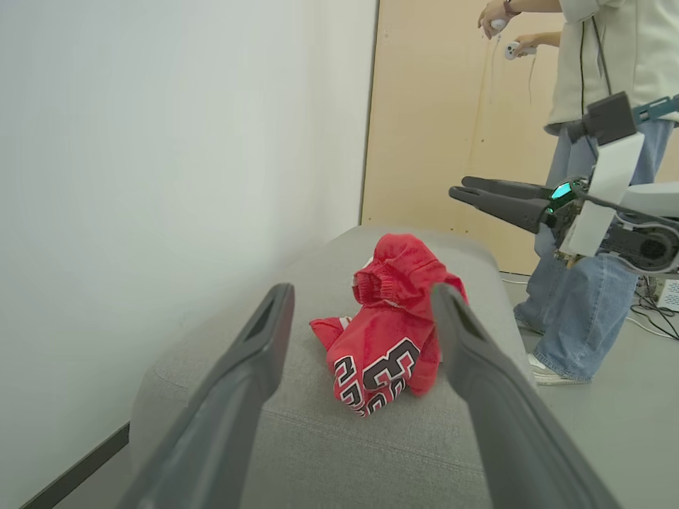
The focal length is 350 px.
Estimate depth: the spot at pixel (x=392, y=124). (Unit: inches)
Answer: 74.7in
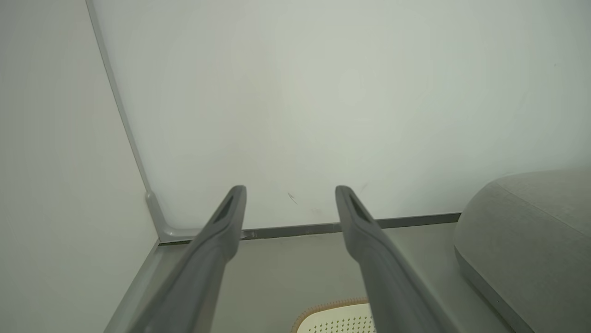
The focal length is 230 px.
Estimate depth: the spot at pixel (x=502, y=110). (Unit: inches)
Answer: 30.4in
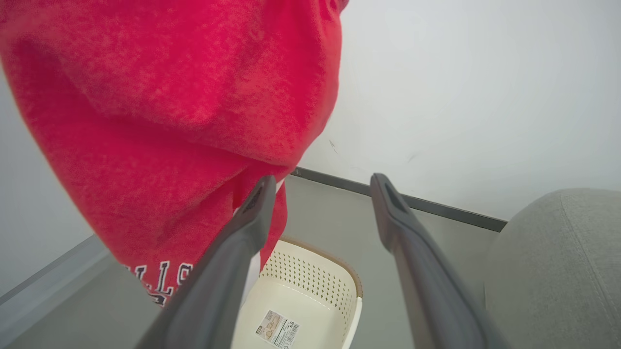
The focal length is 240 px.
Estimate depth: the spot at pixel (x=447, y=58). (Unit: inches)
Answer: 22.9in
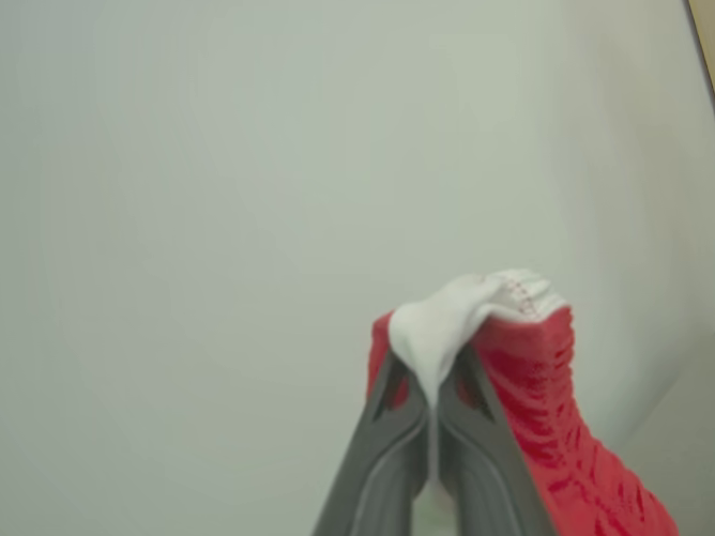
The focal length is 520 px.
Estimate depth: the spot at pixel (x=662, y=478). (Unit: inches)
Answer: 24.1in
